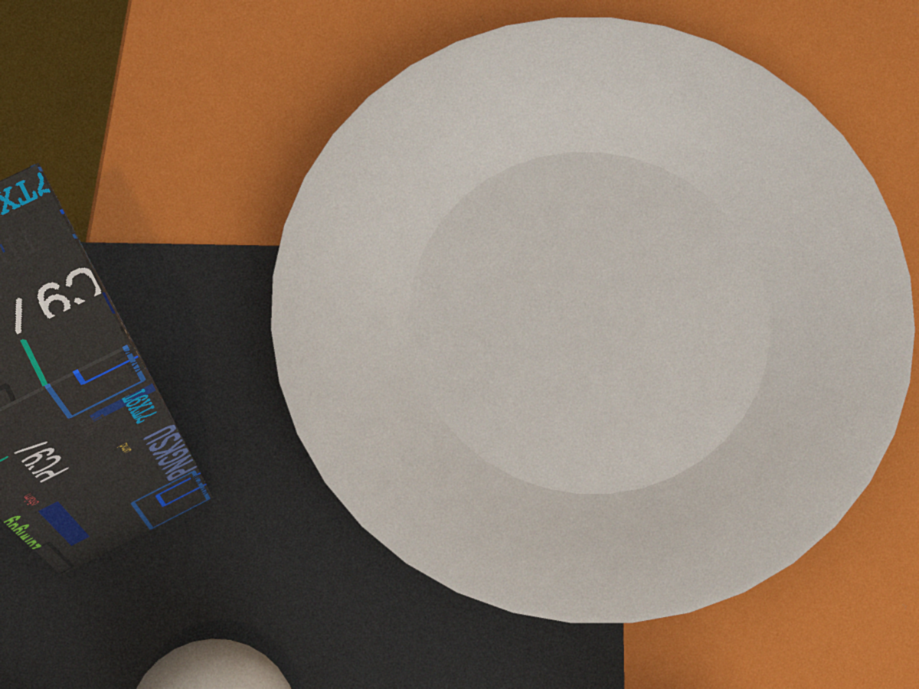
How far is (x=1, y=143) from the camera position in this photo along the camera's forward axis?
1599 mm

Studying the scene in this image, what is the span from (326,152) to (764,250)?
191 millimetres

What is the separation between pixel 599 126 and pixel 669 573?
200mm

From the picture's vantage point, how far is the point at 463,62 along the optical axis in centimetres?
76.1

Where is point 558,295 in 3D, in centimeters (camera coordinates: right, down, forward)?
(4.2, -2.1, 74.5)

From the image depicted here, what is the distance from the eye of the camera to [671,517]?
71.0cm

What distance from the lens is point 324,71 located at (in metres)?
0.783

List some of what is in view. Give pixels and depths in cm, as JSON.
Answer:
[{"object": "plate", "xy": [593, 320], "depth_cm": 74.2}]

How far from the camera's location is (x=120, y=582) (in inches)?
27.91

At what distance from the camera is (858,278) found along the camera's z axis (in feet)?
2.413

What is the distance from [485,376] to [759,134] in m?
0.159

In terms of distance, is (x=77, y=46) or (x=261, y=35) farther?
(x=77, y=46)

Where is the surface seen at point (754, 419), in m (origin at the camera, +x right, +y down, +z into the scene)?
(0.122, 0.031, 0.727)

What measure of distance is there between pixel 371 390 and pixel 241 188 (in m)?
0.112

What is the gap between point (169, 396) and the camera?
0.734m

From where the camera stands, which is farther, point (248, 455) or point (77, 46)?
point (77, 46)

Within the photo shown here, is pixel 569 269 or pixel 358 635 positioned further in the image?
pixel 569 269

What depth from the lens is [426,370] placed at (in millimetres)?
734
